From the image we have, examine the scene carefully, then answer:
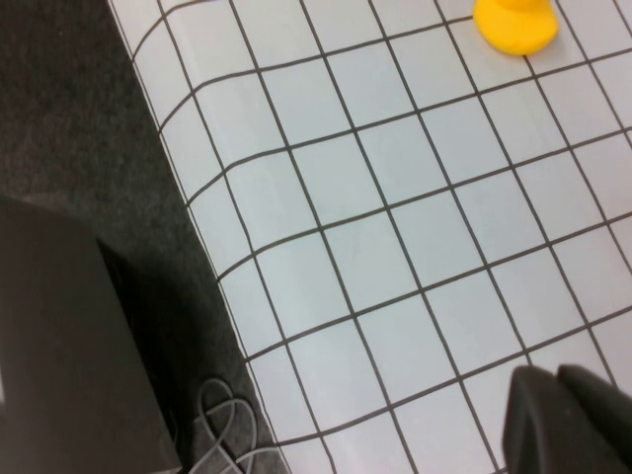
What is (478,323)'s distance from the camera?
32.9 centimetres

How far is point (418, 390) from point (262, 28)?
22.2 cm

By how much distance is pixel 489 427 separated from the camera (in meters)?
0.317

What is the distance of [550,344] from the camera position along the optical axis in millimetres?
333

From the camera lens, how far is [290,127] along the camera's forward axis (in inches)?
13.26

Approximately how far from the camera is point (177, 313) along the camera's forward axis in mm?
804

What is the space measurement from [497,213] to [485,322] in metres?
0.064

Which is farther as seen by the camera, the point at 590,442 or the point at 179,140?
the point at 179,140

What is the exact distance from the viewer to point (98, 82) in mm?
878

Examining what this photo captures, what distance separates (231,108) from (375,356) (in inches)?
6.19

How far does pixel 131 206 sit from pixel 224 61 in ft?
1.756

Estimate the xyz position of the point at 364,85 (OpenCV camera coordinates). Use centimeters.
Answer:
(3.3, -9.3, 35.1)

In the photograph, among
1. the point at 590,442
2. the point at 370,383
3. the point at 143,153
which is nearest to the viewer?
the point at 590,442

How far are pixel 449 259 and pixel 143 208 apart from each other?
1.932ft

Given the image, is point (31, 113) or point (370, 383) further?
point (31, 113)

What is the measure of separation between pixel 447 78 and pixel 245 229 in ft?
0.507

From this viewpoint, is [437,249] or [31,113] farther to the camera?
[31,113]

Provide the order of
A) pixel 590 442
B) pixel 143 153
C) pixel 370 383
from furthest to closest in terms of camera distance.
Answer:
pixel 143 153 → pixel 370 383 → pixel 590 442

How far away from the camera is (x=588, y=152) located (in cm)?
36.4

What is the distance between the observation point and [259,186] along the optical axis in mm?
325

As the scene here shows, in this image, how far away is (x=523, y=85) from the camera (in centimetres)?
36.7

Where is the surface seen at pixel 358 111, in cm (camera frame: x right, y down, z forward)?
(2.9, -7.7, 34.6)

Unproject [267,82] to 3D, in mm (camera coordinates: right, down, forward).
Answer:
(-23, -92, 341)
